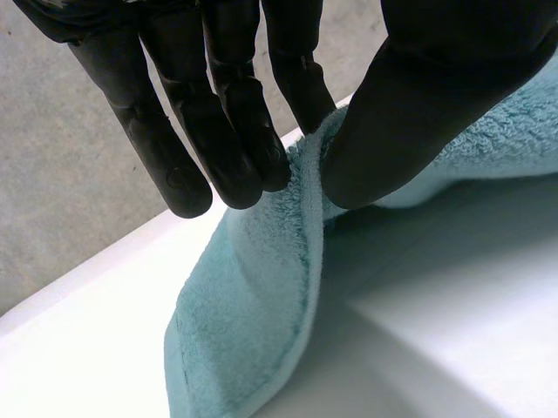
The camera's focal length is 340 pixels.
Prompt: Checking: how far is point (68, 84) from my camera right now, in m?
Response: I'd say 0.584 m.

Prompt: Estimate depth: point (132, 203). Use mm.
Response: Looks like 664 mm.

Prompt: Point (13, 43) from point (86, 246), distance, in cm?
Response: 35.7 cm

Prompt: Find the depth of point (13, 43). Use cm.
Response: The camera is 54.5 cm from point (13, 43).

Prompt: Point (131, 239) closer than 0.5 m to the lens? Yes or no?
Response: no

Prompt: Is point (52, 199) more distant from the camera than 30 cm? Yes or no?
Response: yes

